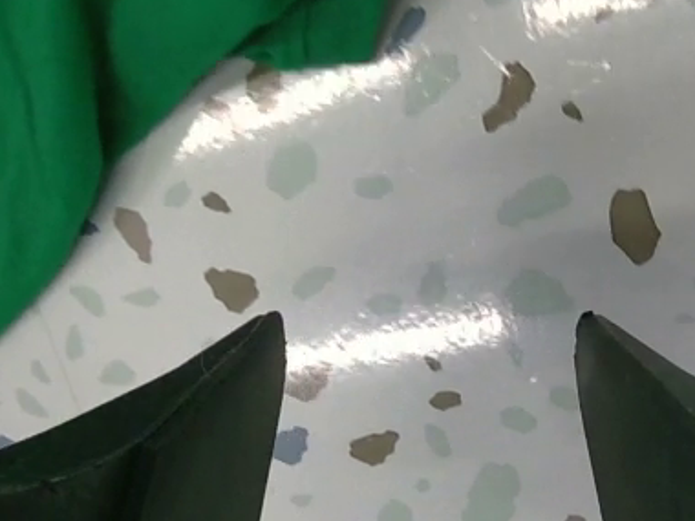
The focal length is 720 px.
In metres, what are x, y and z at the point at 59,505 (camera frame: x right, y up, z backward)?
(-0.025, -0.021, -0.065)

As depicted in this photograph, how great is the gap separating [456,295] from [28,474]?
5.88 inches

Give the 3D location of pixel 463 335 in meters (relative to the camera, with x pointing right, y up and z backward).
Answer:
(0.034, -0.022, -0.211)

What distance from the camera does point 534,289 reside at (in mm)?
198

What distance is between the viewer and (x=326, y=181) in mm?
217

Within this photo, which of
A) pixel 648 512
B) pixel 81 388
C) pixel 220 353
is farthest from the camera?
pixel 81 388

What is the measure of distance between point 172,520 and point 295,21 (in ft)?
0.436

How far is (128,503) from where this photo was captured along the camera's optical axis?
0.079 m

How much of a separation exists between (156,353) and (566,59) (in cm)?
17.1

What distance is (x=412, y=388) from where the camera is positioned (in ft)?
0.731

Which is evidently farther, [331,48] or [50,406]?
[50,406]

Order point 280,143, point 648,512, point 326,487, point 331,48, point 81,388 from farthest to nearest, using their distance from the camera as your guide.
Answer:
1. point 81,388
2. point 326,487
3. point 280,143
4. point 331,48
5. point 648,512

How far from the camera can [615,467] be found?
0.116 meters

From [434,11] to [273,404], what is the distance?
11.2 cm

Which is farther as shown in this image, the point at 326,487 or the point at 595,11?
the point at 326,487

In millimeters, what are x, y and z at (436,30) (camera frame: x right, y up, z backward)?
(24, 62, -191)

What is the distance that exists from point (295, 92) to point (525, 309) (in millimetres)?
92

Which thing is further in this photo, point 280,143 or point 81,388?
point 81,388

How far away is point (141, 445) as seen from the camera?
0.085 meters

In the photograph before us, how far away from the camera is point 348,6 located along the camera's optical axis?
18.3 cm

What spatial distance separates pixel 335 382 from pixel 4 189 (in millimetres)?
138

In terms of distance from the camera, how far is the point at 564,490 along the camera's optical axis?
21.0cm

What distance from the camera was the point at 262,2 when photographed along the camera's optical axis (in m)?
0.178
